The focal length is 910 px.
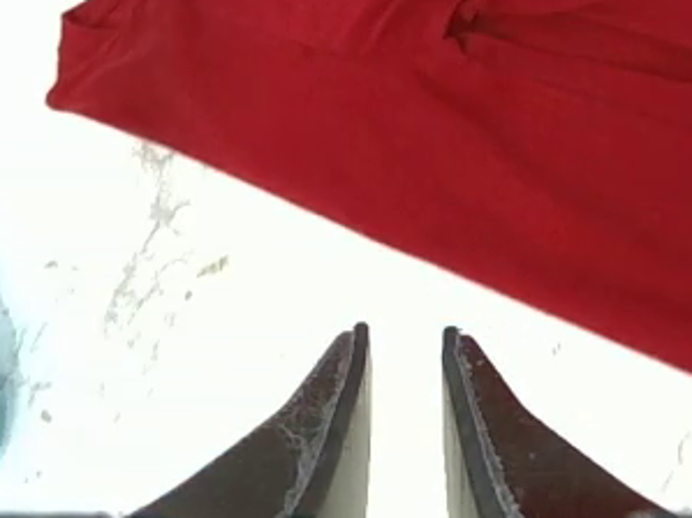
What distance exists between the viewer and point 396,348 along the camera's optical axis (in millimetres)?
438

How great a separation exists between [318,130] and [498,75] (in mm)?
100

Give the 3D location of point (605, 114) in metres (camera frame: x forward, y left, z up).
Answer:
(0.387, -0.114, 0.063)

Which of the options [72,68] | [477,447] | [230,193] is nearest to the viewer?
[477,447]

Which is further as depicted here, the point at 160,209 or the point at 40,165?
the point at 40,165

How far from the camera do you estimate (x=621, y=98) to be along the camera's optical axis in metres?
0.38

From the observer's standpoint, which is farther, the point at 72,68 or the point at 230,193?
the point at 72,68

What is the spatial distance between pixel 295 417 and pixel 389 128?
34.5 cm

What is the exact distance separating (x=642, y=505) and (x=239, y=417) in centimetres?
41.7

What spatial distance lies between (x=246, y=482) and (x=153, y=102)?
1.539 ft

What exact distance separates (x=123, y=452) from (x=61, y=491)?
0.05 metres

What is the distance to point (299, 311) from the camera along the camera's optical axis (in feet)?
1.54

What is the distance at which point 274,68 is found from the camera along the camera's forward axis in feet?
1.59

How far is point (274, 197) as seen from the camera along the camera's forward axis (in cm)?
48.7

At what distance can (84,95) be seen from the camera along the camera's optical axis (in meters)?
0.56

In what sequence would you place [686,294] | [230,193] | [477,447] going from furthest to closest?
[230,193], [686,294], [477,447]

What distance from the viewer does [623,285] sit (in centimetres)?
37.8

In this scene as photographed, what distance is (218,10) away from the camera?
50.7 centimetres

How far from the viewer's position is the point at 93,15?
0.56 metres

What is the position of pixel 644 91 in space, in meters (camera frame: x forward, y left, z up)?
(0.378, -0.129, 0.072)

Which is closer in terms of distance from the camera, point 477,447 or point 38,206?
point 477,447

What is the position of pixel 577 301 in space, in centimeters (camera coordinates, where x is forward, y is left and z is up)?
(38.9, -10.1, -1.9)

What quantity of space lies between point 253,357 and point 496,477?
401mm
